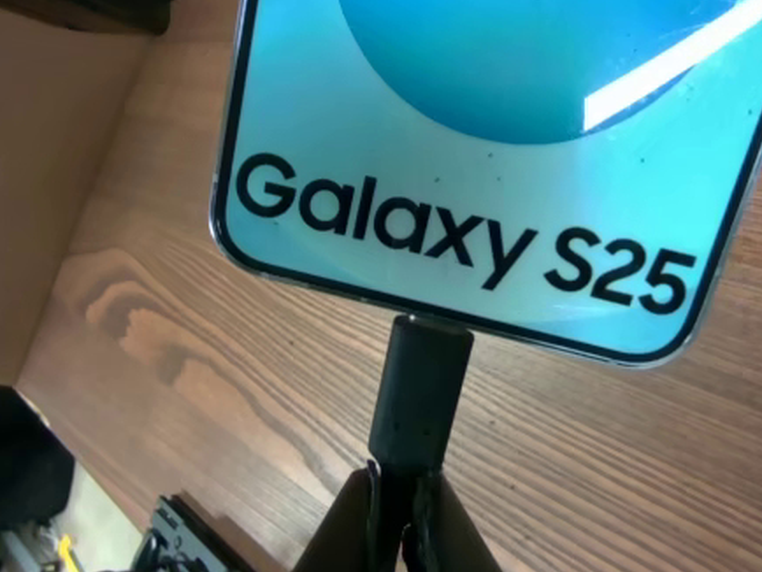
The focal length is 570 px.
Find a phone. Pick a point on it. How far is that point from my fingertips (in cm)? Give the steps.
Where the fingertips would meet: at (398, 495), depth ≈ 9.5 cm
Phone: at (501, 127), depth ≈ 7.2 cm
Forward = object depth - fingertip depth = 7.2 - 9.5 = -2.3 cm
Right of the fingertips ≈ 1.3 cm
Down from the fingertips ≈ -5.5 cm
Distance = sqrt(forward^2 + right^2 + down^2) = sqrt((-2.3)^2 + 1.3^2 + (-5.5)^2) = 6.1 cm
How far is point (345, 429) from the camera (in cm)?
44.9
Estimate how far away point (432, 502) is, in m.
0.078
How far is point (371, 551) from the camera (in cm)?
6.9
